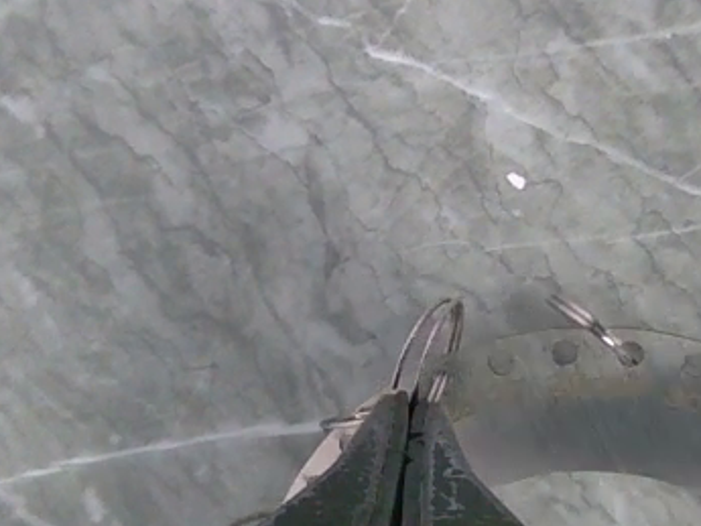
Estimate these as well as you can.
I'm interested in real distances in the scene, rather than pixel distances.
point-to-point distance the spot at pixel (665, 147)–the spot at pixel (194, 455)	13.4 cm
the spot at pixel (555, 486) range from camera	18.4 cm
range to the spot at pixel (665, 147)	17.8 cm
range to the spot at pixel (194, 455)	22.1 cm
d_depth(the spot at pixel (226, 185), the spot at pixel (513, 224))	2.9 cm
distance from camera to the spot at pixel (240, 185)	21.8 cm
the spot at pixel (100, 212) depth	23.4 cm
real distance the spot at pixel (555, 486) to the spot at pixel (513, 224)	5.8 cm
